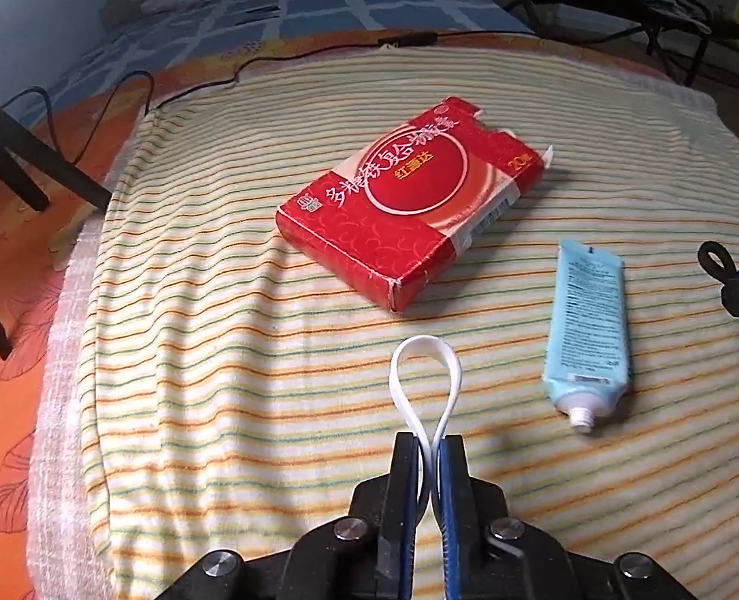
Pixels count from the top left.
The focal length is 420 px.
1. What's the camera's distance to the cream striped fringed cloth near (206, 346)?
16.4 cm
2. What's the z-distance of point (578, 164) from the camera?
23.4 cm
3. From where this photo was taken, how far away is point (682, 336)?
15.9 cm
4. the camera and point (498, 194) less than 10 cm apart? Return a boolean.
false
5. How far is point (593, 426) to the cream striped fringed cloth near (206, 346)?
15.8 cm
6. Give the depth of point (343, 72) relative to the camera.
30.1 cm
